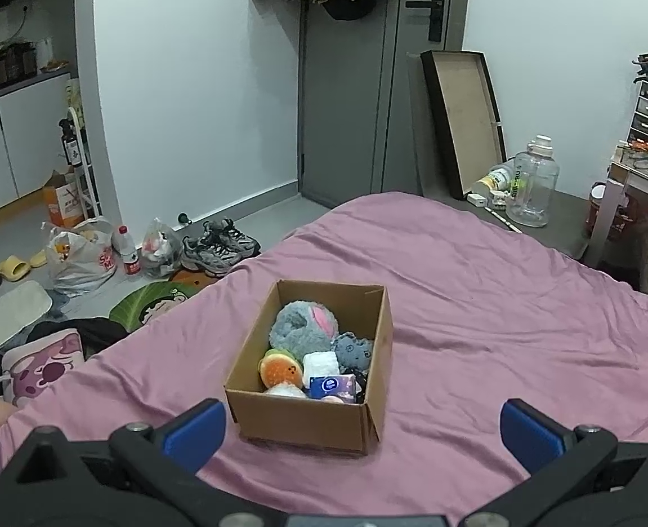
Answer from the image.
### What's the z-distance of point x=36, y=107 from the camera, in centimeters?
184.3 centimeters

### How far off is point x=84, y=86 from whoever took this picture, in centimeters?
121.9 centimeters

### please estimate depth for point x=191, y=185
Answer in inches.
62.5 inches

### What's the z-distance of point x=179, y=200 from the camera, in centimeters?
157.5 centimeters

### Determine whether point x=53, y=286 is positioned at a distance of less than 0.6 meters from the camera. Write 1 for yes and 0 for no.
0

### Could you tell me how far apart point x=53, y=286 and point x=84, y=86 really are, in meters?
0.733 meters

